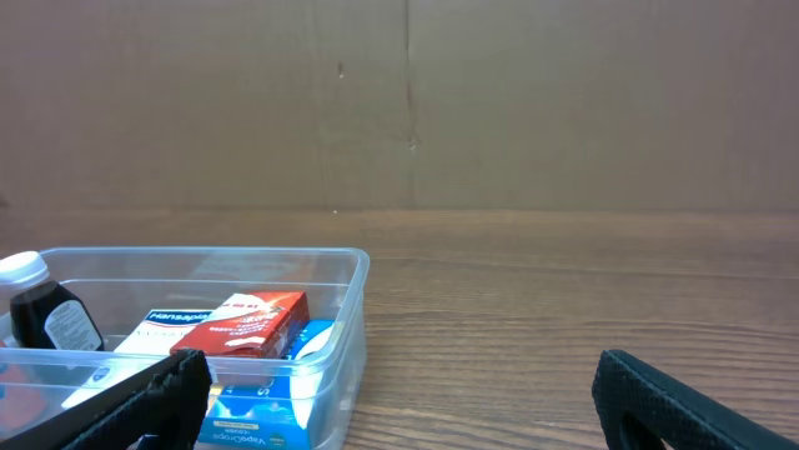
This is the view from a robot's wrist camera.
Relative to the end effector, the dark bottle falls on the left.
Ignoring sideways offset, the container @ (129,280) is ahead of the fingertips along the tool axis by 25 cm.
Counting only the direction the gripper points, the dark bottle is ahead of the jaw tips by 19 cm.
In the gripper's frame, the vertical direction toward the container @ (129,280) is down.
